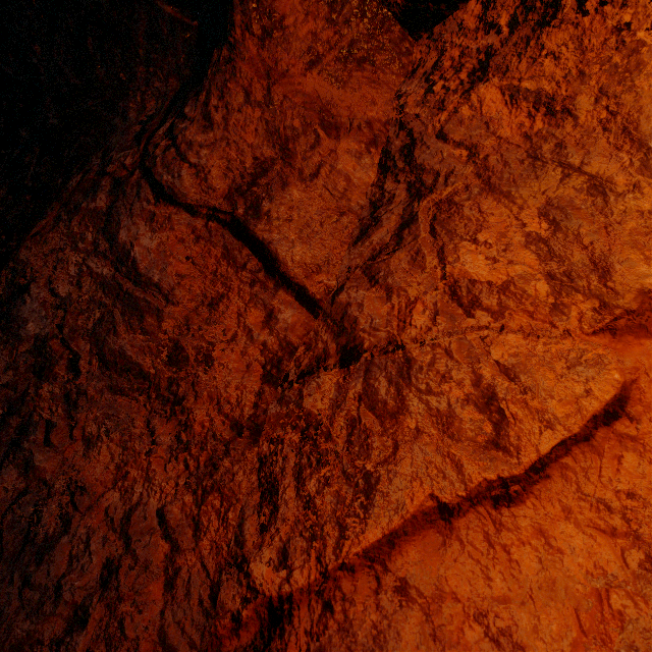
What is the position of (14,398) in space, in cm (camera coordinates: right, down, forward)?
(-119, 28, 124)

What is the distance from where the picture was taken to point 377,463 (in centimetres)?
85

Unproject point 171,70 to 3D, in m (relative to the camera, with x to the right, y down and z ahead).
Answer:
(-0.78, -1.29, 1.64)

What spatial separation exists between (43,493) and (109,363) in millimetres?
462

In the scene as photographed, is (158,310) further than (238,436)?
Yes

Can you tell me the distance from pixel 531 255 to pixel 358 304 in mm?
547

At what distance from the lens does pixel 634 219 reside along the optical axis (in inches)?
37.4

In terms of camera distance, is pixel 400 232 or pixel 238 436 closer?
pixel 238 436

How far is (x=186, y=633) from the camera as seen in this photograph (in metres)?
0.81

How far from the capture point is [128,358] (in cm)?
118

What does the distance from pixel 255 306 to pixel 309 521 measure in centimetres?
68

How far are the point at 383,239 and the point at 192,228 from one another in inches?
28.5

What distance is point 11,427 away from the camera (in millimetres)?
1203

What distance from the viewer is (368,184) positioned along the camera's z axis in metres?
1.38

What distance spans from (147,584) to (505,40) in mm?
2061

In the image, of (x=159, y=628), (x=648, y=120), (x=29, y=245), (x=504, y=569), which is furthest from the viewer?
(x=29, y=245)

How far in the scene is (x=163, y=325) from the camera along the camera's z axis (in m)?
1.17

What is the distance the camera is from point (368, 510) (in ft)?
2.67

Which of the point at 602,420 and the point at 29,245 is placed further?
the point at 29,245

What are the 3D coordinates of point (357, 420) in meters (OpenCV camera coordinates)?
(0.09, 0.26, 0.91)

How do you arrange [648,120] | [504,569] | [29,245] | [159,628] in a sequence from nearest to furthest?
[504,569], [159,628], [648,120], [29,245]

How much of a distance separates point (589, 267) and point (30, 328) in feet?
6.61

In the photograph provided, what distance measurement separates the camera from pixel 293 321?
3.71 feet
